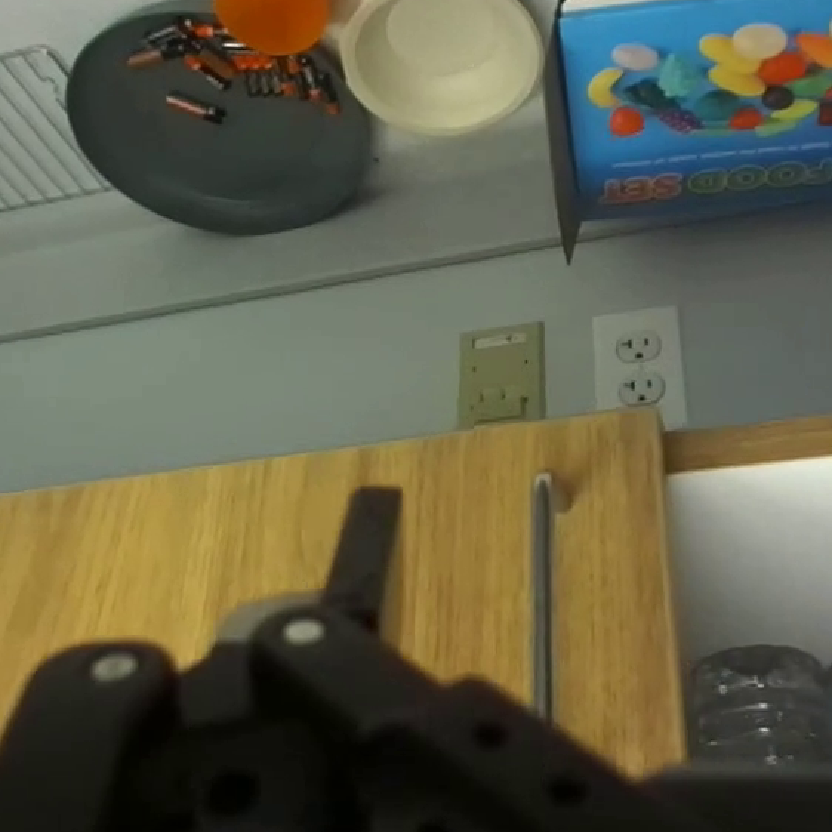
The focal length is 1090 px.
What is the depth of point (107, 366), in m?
1.006
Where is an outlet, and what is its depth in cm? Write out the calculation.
Location: (634, 336)
Edges: (594, 371), (683, 367)
Apparent span = √((683 - 594)² + (371 - 367)²) = 89 px
Physical span ≈ 6.7 cm
Distance = focal length · physical span / apparent span = 1090 · 6.7 / 89 = 82.1 cm
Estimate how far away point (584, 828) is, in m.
0.081
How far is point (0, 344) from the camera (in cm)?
106.5
